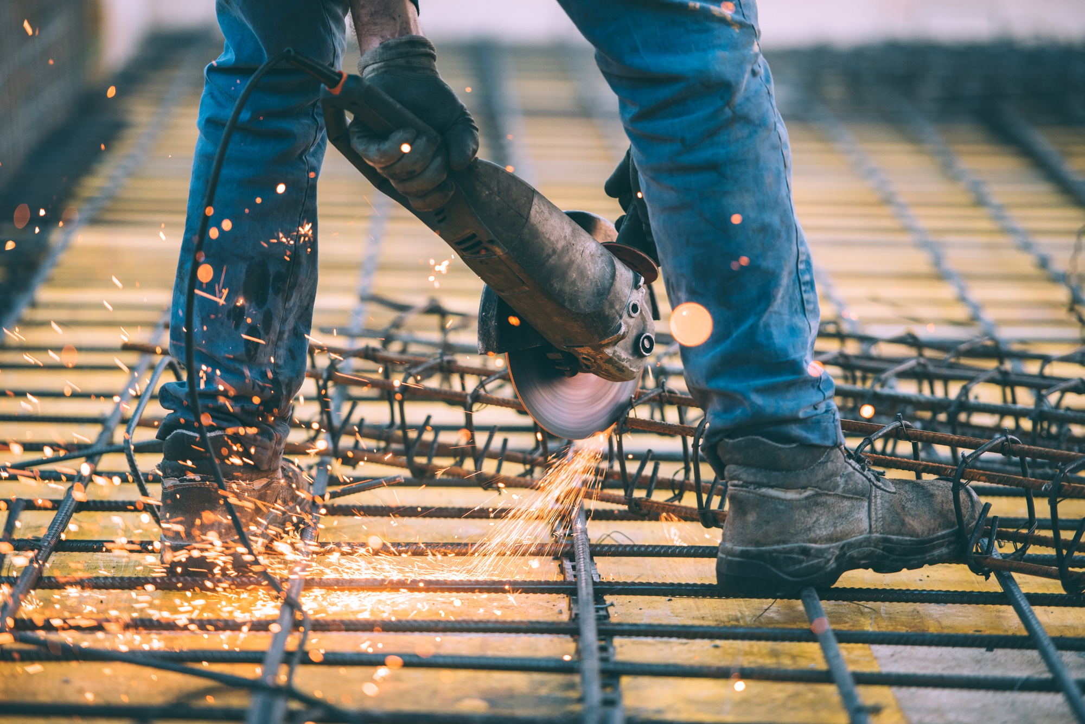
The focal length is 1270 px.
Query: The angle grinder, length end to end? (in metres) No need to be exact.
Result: 0.5 m.
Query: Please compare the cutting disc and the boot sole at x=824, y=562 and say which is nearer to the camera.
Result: The boot sole.
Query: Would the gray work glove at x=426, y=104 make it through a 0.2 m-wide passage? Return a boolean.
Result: True
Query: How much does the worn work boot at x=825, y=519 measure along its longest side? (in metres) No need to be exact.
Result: 0.3 m.
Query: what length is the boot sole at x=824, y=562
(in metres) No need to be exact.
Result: 0.3 m.
